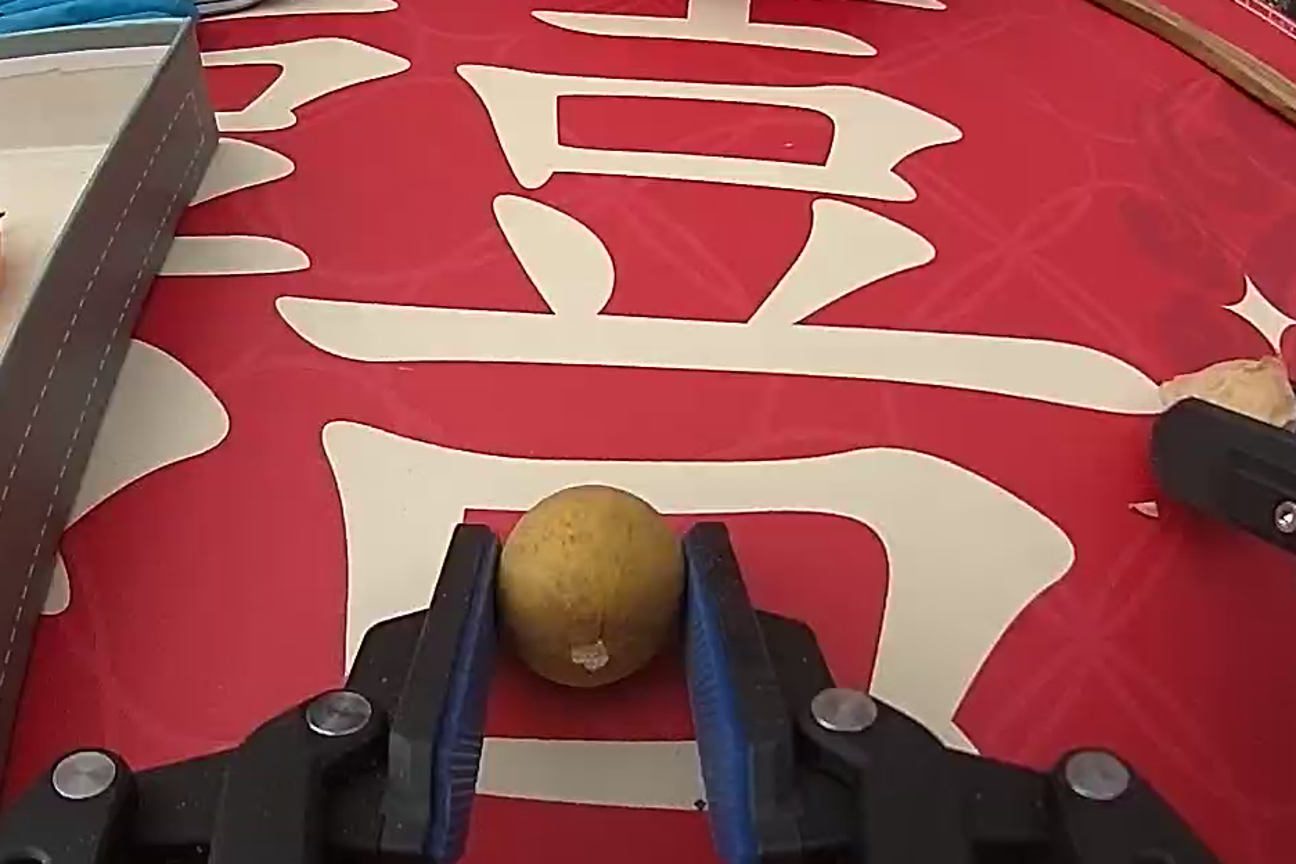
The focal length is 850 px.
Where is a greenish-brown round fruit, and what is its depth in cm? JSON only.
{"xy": [587, 564], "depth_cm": 10.4}
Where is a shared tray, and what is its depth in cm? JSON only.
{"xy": [103, 164], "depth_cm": 13.5}
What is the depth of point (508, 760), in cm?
11.0
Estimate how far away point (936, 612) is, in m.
0.125
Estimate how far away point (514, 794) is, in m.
0.107
